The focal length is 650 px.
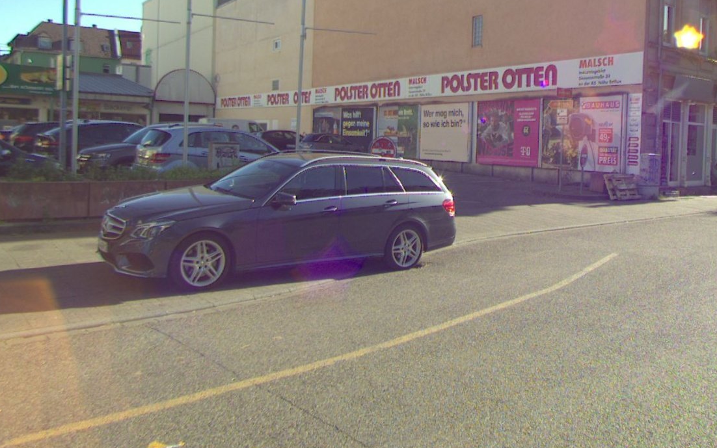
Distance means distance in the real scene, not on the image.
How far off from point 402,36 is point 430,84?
11.6ft

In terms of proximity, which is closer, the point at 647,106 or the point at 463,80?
the point at 647,106

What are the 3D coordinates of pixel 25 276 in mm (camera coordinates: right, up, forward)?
(-3682, -533, 7630)

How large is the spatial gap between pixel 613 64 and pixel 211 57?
44100 mm

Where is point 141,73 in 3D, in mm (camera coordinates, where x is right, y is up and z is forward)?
(-25703, 17280, 77889)

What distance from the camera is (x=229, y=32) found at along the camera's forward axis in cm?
5457

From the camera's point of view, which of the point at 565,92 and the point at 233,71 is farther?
the point at 233,71

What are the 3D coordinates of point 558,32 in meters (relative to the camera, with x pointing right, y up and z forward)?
(7.41, 6.79, 22.87)

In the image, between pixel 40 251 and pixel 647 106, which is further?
pixel 647 106

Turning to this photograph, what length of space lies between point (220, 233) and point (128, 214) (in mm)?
996

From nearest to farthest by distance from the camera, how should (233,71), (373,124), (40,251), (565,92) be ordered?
(40,251)
(565,92)
(373,124)
(233,71)

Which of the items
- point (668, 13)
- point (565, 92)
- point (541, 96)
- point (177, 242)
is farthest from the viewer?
point (541, 96)

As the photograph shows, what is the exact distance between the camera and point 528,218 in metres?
14.2

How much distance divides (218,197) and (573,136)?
1769 cm

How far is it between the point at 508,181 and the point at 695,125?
290 inches

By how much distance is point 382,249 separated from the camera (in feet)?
28.7

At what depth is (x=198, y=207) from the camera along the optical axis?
7419 millimetres

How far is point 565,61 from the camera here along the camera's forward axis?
22635 mm

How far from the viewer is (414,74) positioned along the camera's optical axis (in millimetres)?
30858

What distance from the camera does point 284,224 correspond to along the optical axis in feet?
25.7

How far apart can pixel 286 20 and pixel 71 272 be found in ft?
129

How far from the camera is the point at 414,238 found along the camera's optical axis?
30.0 feet

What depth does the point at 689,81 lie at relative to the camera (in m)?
21.2
